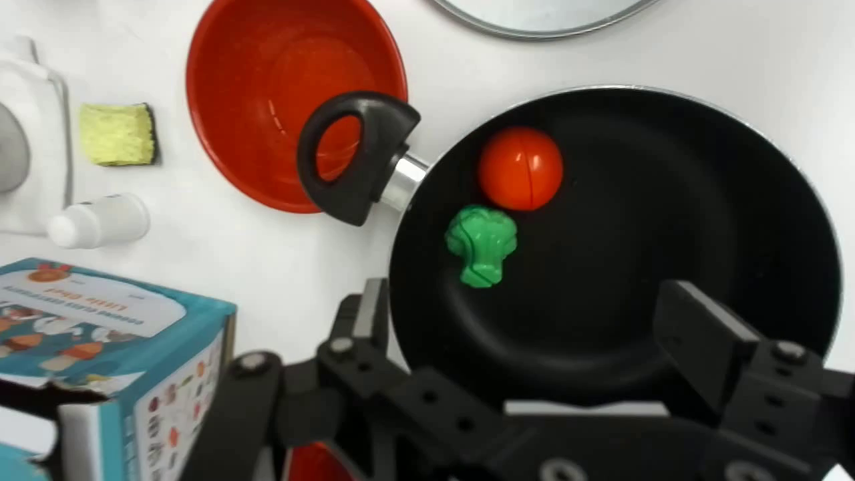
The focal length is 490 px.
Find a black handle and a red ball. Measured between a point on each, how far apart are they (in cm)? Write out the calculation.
Black handle: pixel (345, 196), depth ≈ 29.3 cm
Red ball: pixel (521, 168), depth ≈ 30.6 cm
Difference in the image plane ≈ 10.9 cm
Depth difference = 30.6 - 29.3 = 1.3 cm
Total distance = sqrt(difference in the image plane^2 + depth difference^2) = sqrt(10.9^2 + 1.3^2) = 11.0 cm
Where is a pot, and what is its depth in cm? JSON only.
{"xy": [684, 202], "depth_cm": 32.6}
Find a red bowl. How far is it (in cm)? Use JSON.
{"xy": [283, 54], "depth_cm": 38.0}
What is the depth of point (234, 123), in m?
0.376
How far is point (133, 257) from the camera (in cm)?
47.2
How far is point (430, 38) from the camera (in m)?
0.358
